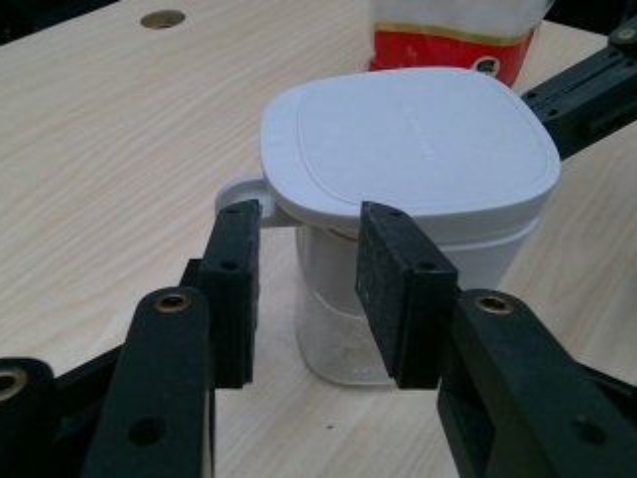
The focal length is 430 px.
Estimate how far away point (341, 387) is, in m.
0.20
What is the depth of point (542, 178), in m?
0.10
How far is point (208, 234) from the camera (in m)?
0.27
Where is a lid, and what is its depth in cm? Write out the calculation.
Location: (421, 140)
Edges: (261, 155), (558, 155)
Size in pixels = 558 - 261 = 297 px
Actual size ~ 7.9 cm
Depth = focal length * actual size / size in pixels = 430 * 7.9 / 297 = 11.4 cm
